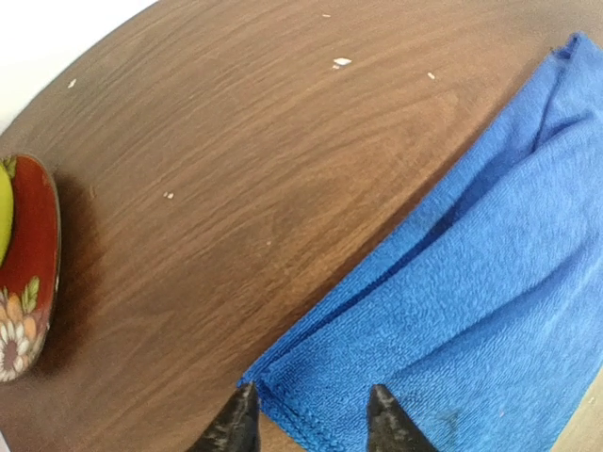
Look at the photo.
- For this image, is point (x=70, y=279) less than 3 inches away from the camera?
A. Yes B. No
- B
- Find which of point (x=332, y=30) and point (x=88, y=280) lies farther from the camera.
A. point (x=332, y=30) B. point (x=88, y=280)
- A
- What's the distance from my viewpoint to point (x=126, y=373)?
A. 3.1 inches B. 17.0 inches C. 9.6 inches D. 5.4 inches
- D
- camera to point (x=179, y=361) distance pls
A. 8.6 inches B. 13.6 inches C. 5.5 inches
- C
